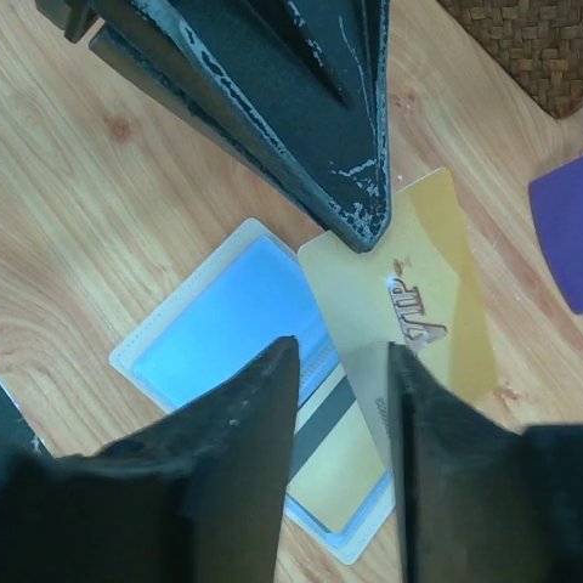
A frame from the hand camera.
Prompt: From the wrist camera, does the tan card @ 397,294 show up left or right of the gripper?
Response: Right.

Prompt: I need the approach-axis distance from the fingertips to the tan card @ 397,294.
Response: 1.3cm.

